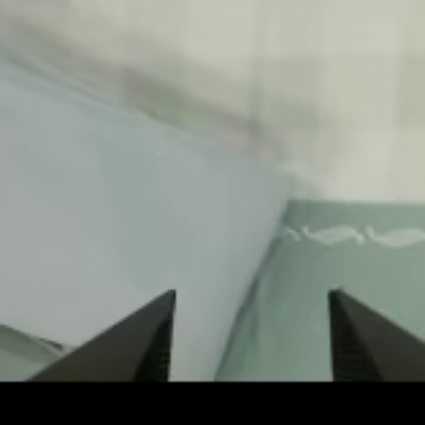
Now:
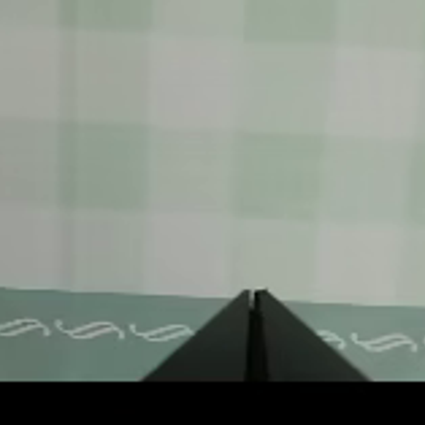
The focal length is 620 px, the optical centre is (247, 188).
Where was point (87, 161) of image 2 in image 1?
[283, 84]
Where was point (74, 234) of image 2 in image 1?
[271, 149]
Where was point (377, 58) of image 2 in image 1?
out of view
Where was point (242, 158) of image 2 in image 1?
[420, 76]
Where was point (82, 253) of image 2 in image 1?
[278, 166]
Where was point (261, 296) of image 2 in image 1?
on the gripper
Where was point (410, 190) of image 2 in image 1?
out of view
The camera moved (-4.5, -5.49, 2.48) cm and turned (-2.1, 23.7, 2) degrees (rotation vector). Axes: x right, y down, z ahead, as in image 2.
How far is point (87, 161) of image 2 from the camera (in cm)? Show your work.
In image 1: (283, 84)
Lens distortion: small
With the camera's turn undone = (283, 84) rotated by (2.1, -23.7, -2) degrees = (11, 56)
Shift in y = 56 - 161 = -105 px
Pixels from centre = 56 - 188 = -132 px
Depth = (focal length * move down - pixels from centre * move ahead) / shift = (620 * (-5.49) - (-132) * 2.48) / (-105) = (-3403.8 - (-327.36)) / (-105) = -3076.44 / (-105) = 29.3 cm
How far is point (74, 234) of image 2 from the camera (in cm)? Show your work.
In image 1: (271, 149)
Lens distortion: small
With the camera's turn undone = (271, 149) rotated by (2.1, -23.7, -2) degrees = (1, 126)
Shift in y = 126 - 234 = -108 px
Pixels from centre = 126 - 188 = -62 px
Depth = (focal length * move down - pixels from centre * move ahead) / shift = (620 * (-5.49) - (-62) * 2.48) / (-108) = (-3403.8 - (-153.76)) / (-108) = -3250.04 / (-108) = 30.1 cm
